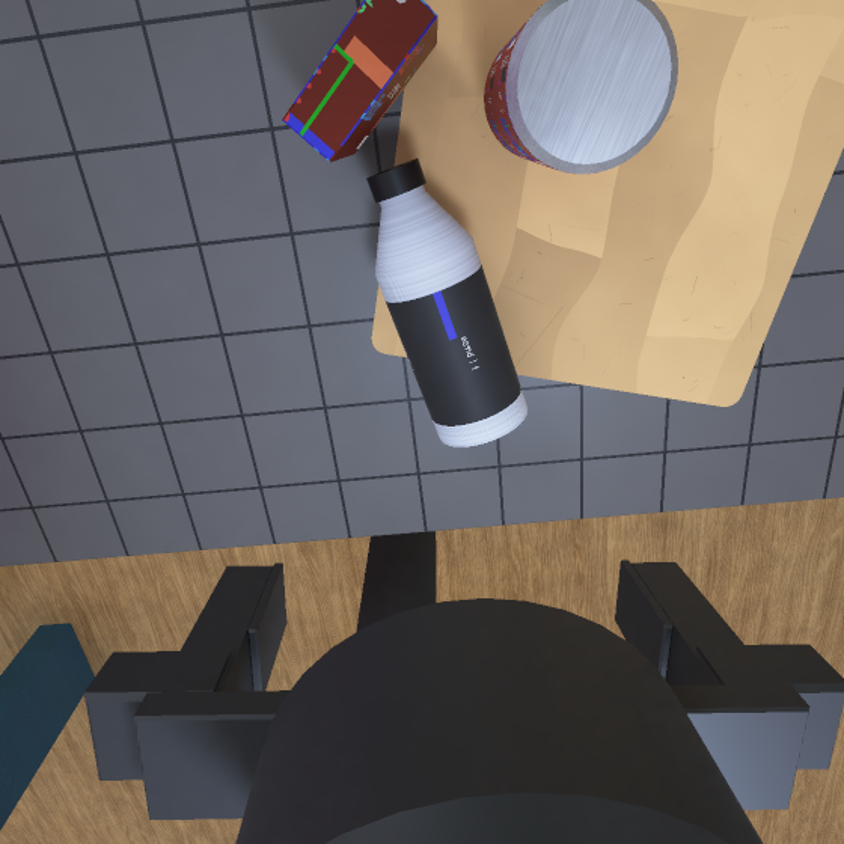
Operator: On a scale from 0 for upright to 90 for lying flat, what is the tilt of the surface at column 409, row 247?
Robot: about 61°
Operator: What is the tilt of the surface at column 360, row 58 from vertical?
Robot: about 90°
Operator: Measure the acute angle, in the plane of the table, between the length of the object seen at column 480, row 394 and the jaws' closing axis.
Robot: about 70°
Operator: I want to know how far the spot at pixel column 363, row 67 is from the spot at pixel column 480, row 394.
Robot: about 0.176 m
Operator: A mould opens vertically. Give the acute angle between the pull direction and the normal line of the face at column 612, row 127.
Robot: about 0°
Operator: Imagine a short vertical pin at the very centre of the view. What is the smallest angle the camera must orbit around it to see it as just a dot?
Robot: about 25°
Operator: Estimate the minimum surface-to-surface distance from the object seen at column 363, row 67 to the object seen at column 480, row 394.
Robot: about 0.014 m
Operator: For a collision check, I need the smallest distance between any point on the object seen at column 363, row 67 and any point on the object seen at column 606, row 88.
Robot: about 0.031 m
